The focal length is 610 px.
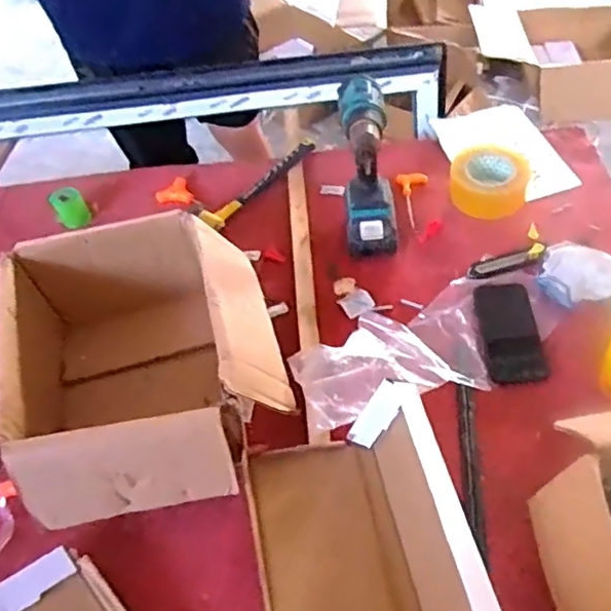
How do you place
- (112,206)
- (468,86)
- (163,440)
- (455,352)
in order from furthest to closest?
(468,86), (112,206), (455,352), (163,440)

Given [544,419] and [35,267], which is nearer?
[544,419]

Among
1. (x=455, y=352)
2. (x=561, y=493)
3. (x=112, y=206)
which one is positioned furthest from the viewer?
(x=112, y=206)

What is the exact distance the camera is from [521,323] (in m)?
0.812

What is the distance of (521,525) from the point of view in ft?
2.198

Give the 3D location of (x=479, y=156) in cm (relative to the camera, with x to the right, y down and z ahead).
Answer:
(29.7, -25.0, 101.6)

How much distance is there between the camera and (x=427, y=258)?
96.3cm

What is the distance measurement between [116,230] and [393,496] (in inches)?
19.93

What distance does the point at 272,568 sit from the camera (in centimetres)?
62.5

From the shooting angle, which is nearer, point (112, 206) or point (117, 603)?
point (117, 603)

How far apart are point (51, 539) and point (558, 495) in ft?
1.850

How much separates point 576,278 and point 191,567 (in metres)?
0.624

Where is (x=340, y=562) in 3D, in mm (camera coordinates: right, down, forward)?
(39, 268, 629)

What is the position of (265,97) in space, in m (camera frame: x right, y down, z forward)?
(-0.066, -0.397, 1.227)

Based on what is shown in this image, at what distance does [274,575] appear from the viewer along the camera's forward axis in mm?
621

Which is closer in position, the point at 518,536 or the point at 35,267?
the point at 518,536

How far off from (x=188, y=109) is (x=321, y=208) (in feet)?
1.227

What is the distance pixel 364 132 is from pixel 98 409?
0.511 m

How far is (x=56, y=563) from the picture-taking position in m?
0.688

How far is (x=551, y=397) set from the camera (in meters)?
0.754

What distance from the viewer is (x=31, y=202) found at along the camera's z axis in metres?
1.202

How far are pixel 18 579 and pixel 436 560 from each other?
0.443 metres

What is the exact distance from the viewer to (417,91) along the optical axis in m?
1.197
